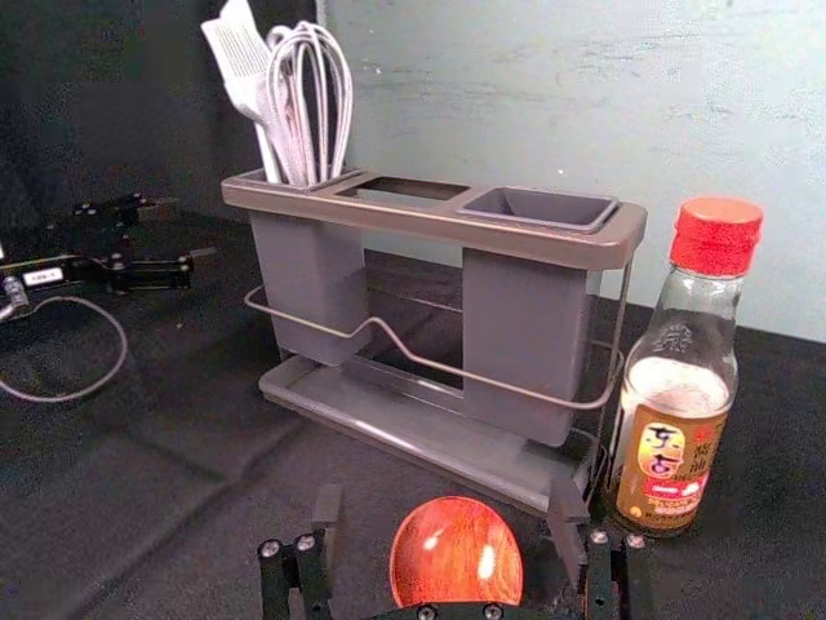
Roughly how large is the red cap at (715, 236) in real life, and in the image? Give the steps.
True size ≈ 3.1 cm
Endpoints: (710, 274), (722, 198)
Apparent size = √((722 - 710)² + (274 - 198)²) = 77 px
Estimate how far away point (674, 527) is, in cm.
24.9
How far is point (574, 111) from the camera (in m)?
0.714
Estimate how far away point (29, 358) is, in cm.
44.7
